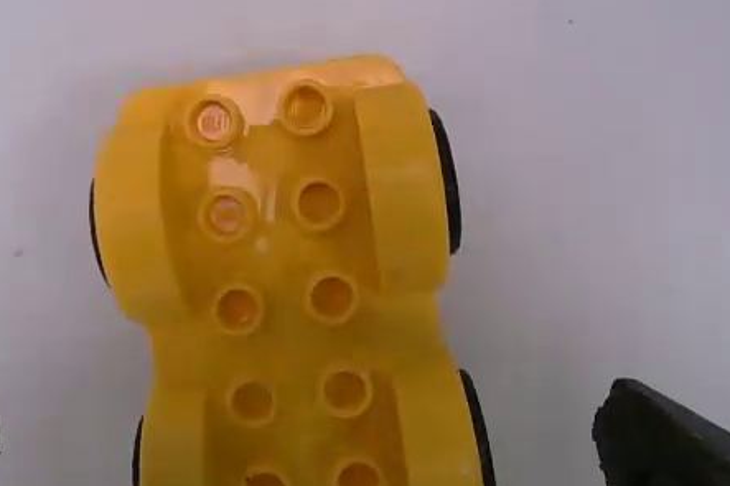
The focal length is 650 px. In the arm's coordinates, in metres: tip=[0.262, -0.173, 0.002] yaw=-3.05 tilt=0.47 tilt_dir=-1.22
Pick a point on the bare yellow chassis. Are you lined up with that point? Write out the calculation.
Bare yellow chassis: at (294, 343)
Spot straight below the gripper: (301, 389)
Offset right in the image ≈ -0.001 m
Offset up in the image ≈ 0.007 m
Image right, in the arm's axes = (cos(yaw), sin(yaw)) = (cos(-3.05), sin(-3.05)) = (-0.996, -0.091)
Image up, in the arm's axes = (-sin(yaw), cos(yaw)) = (0.091, -0.996)
Move = offset right × image right + offset up × image up = -0.001 × (-0.996, -0.091) + 0.007 × (0.091, -0.996) = (0.002, -0.007) m
Target = tip + move = (0.262, -0.173) + (0.002, -0.007) = (0.264, -0.180) m
Distance to move = √(0.002² + (-0.007)²) = 0.007 m
Lined up (within 0.02 m)? 0.007 < 0.02, so yes
